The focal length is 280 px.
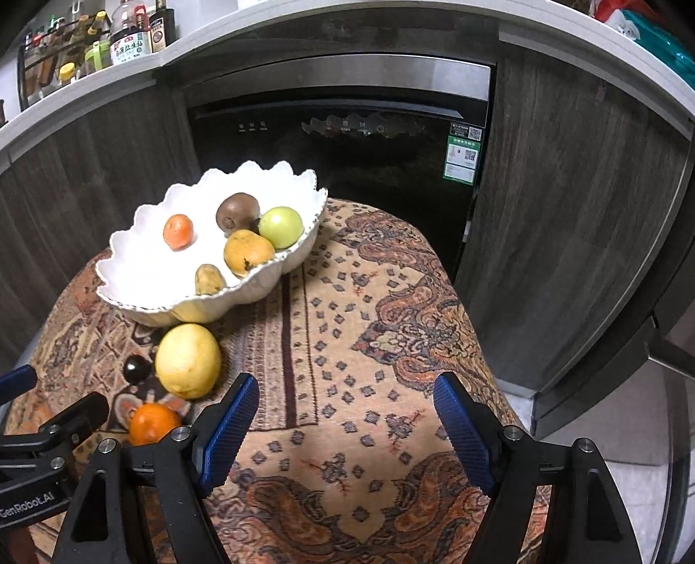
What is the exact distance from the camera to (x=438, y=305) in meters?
0.258

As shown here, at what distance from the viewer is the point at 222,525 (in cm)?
12.1

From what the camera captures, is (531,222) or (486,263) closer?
(531,222)

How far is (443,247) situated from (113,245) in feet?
1.621

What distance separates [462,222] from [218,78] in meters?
0.514

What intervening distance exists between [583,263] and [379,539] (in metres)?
0.454

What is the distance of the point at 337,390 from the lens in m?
0.201

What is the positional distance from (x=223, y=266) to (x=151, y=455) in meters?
0.273

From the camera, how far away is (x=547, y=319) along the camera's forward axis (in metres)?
0.430

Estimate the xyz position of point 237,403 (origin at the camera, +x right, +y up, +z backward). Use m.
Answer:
(-0.040, -0.044, -0.090)

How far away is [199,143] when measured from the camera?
51.9 centimetres

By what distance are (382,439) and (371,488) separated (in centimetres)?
3.7

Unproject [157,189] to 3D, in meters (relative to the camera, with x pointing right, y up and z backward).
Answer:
(-0.440, 0.223, -0.522)

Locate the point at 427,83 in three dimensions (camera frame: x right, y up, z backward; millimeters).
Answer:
(103, 259, -288)

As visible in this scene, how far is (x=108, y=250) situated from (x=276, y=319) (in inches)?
15.70

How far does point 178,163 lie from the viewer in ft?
1.808

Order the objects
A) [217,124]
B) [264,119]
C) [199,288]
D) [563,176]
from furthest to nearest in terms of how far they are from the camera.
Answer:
[217,124] > [264,119] > [563,176] > [199,288]

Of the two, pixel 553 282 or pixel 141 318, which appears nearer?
pixel 141 318

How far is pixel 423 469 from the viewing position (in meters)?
0.151

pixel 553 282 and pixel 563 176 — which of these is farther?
pixel 553 282

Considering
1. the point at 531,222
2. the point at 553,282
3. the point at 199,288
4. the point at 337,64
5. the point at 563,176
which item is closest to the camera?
the point at 199,288

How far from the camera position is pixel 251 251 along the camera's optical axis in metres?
0.265

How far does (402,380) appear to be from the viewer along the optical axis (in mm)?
203
